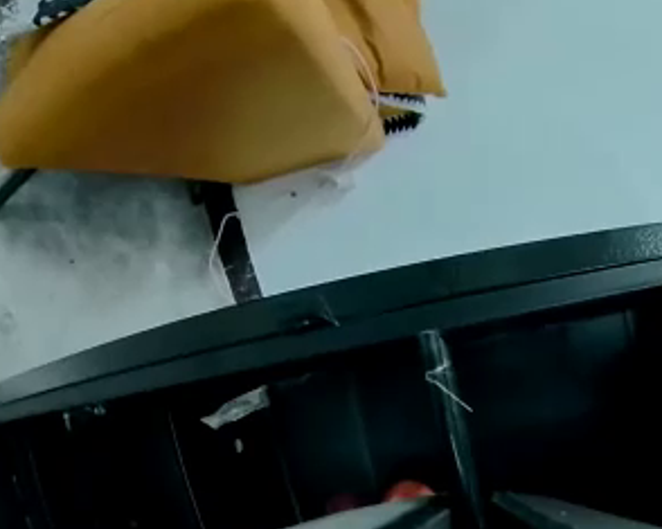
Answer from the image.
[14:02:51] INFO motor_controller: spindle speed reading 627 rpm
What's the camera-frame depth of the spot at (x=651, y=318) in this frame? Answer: approximately 11.9 inches
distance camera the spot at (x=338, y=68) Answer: approximately 17.0 inches
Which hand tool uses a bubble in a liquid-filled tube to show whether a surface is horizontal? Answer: A spirit level
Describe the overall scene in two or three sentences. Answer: A dark, ribbed structure with a smooth rim fills the lower part of the view, with pale bits of debris and a rounded reddish object inside it. Beyond the rim, a mustard-yellow item that looks soft sits against a pale bluish-grey background. The picture is tilted and rather dim towards the bottom.
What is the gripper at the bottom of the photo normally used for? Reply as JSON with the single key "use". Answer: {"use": "grasping and holding objects"}
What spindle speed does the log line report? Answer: The log reports a spindle speed of 627 rpm.
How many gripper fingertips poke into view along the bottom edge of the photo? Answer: Two gripper fingertips are visible.
